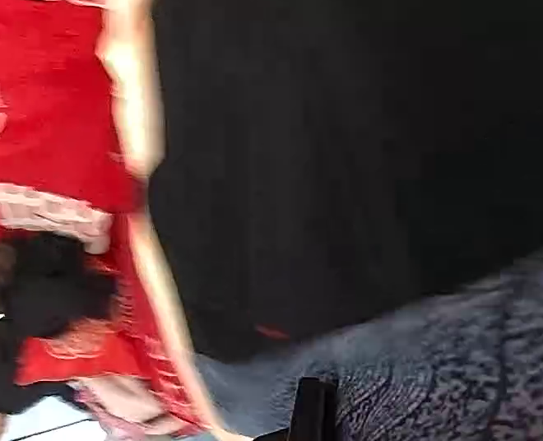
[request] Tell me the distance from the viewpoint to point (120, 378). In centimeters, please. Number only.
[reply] 117.2
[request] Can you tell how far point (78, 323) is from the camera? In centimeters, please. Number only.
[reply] 118.3
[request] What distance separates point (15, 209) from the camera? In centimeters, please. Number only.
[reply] 95.4
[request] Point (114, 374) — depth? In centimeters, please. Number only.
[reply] 116.5
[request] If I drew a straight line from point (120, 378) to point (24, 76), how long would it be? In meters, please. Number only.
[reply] 0.827
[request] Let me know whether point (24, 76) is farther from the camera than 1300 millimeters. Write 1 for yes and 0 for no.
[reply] 0
